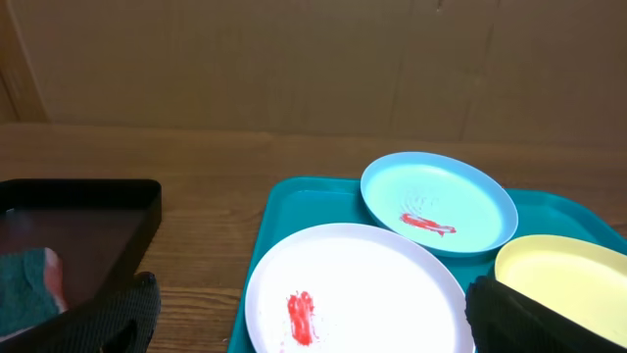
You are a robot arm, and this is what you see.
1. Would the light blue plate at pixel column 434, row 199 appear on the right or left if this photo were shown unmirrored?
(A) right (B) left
(A)
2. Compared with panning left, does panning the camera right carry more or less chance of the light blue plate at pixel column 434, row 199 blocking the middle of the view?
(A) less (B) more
(B)
